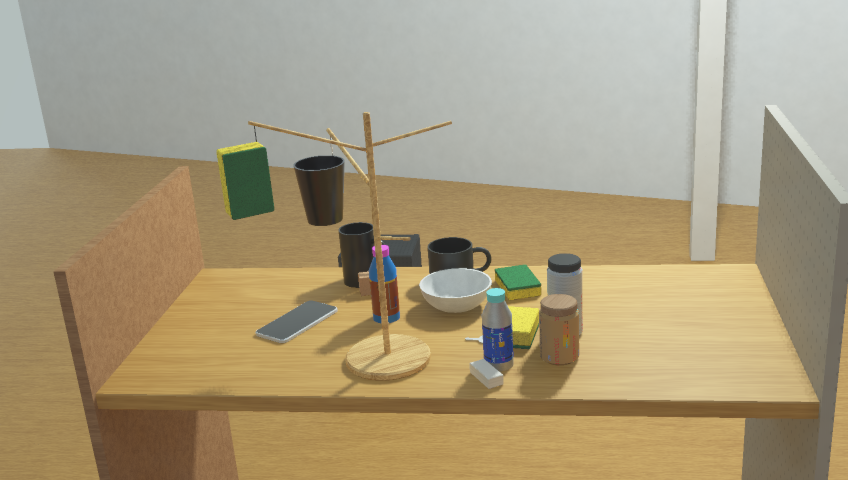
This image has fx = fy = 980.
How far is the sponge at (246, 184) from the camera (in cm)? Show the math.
True size: about 10.5 cm
Edge pixels: (240, 145), (251, 215)
Size in the image = sqrt((251 - 240)^2 + (215 - 145)^2) = 71 px
Distance = focal length * true size / size in the image = 980 * 10.5 / 71 = 144.9 cm
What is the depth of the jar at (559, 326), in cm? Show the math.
True size: about 11.7 cm
Edge pixels: (559, 294), (559, 365)
Size in the image = 365 - 294 = 71 px
Distance = focal length * true size / size in the image = 980 * 11.7 / 71 = 161.5 cm
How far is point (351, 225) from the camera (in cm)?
200.1
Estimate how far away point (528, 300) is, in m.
1.87
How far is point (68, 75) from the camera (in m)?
6.42
